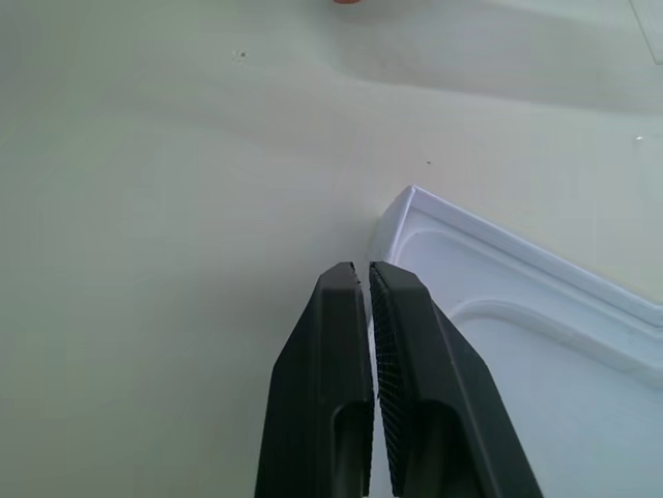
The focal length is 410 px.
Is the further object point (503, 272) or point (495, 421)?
point (503, 272)

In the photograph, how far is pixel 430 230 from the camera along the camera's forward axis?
0.131 m

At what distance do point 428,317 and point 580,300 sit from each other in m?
0.093

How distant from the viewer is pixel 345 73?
17.1cm

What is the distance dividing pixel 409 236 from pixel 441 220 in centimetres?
1.1

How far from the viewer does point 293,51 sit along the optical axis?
16.8 centimetres

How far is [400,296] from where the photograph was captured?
7.5 cm

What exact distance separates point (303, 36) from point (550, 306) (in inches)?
5.61

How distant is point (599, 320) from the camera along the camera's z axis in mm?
134

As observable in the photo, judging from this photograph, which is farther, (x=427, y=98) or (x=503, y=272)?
(x=427, y=98)

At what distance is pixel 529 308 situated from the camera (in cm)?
12.8

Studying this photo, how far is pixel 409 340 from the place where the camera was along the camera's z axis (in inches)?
2.59

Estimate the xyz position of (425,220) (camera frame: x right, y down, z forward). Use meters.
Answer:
(0.032, -0.009, 0.131)

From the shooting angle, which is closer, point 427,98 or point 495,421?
point 495,421

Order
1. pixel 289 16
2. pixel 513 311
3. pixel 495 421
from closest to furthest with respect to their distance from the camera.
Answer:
pixel 495 421, pixel 513 311, pixel 289 16

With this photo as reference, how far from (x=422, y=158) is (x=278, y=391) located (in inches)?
4.69

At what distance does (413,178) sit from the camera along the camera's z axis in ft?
0.489

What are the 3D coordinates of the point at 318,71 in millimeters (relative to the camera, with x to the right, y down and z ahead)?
(-3, -73, 167)

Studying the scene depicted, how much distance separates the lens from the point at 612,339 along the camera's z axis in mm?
133

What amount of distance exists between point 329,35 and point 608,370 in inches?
6.58

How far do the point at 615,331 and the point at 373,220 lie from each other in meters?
0.089

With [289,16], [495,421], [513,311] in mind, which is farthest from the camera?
[289,16]

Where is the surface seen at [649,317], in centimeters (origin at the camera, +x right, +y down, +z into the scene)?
(10.9, 2.3, 13.7)
